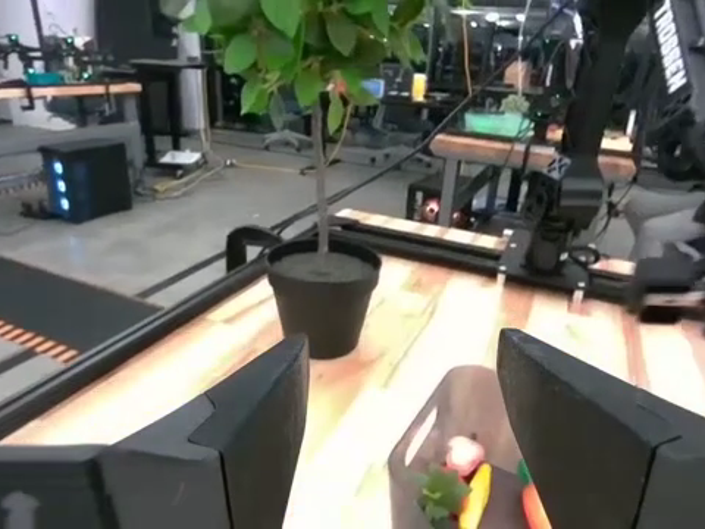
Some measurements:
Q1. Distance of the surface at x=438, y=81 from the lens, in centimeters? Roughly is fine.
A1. ~470cm

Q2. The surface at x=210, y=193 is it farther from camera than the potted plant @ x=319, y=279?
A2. yes

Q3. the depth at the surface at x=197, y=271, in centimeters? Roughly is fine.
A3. ~281cm

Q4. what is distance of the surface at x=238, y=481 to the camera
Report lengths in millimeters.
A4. ~63mm

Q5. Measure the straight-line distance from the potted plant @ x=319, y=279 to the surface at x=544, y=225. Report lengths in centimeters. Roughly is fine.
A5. ~37cm

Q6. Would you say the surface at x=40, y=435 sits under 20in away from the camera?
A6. yes

